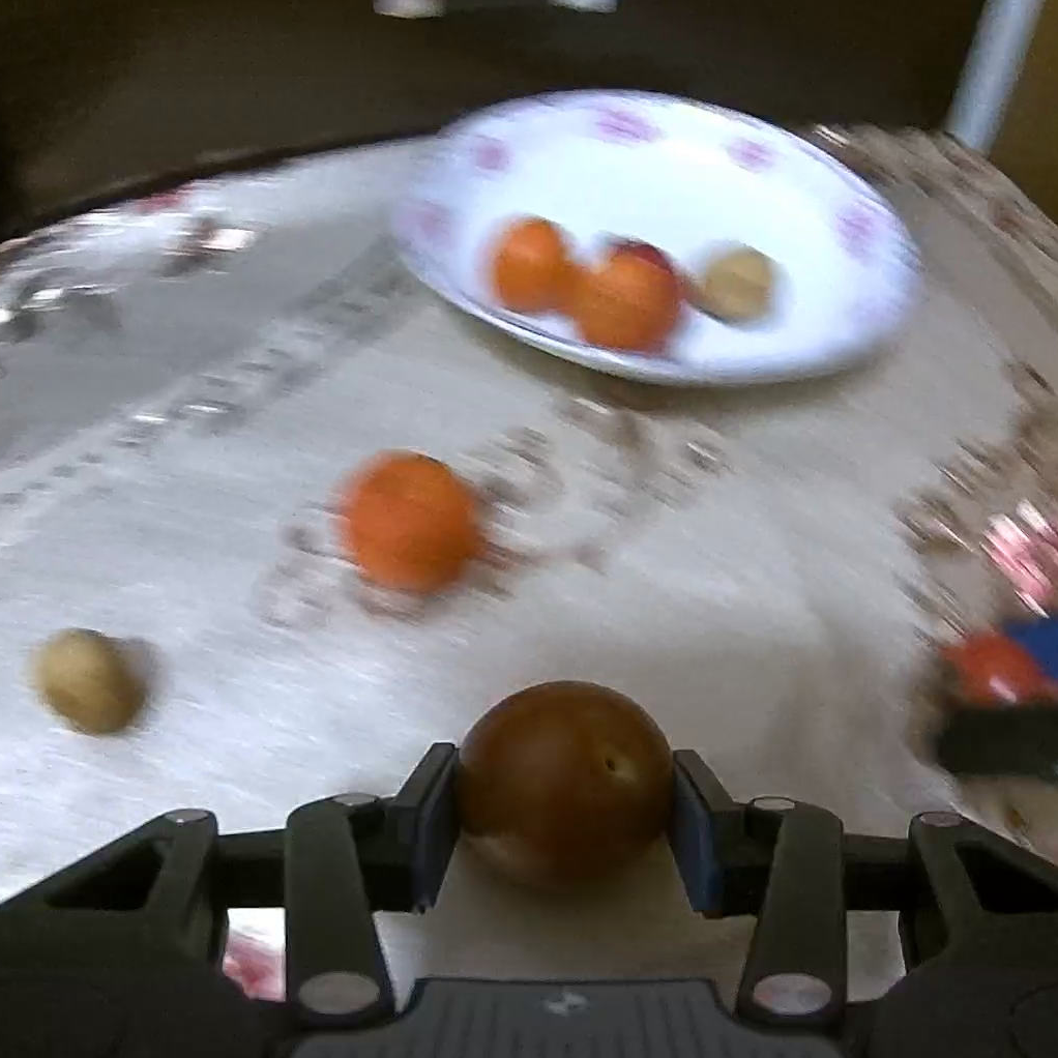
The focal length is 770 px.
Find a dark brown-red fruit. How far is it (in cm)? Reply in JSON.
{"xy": [565, 770], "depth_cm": 12.6}
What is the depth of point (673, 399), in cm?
23.8
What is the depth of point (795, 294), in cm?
25.7
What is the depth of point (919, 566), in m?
0.209
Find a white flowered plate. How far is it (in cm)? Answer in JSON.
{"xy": [686, 177], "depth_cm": 28.9}
